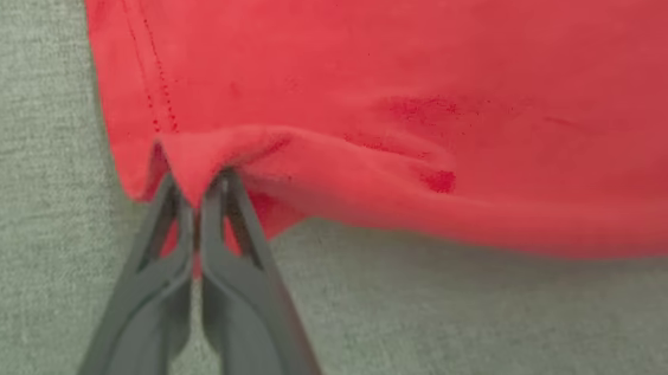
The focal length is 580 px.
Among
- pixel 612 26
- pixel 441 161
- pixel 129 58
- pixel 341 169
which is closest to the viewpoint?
pixel 341 169

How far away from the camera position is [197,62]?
17.2 centimetres

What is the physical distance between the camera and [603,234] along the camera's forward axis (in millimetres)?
185

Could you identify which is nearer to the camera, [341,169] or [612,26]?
[341,169]

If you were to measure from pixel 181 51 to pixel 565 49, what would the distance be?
137mm

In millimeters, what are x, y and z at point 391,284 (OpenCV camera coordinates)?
(14, 26, 161)

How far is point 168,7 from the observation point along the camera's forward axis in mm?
177

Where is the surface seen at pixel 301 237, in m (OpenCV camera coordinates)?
(-0.009, 0.013, 0.157)

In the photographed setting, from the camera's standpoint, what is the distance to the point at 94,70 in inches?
6.20

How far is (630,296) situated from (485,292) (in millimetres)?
46

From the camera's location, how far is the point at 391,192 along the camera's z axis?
14.9cm

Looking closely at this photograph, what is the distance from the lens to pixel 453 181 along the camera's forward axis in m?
0.18

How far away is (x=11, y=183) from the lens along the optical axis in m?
0.14

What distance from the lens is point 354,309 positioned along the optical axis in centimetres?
15.5

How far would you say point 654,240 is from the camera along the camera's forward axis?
0.19 meters

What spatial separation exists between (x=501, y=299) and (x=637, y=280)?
0.05 m

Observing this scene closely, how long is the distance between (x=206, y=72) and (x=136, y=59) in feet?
0.07

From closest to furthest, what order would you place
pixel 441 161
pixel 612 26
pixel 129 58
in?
1. pixel 129 58
2. pixel 441 161
3. pixel 612 26

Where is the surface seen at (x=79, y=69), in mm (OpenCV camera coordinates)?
(-73, -35, 156)

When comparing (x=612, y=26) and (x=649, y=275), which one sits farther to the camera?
(x=612, y=26)

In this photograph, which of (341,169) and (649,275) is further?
(649,275)

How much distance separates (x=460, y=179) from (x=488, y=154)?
0.051 ft

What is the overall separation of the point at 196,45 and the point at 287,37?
0.104 feet
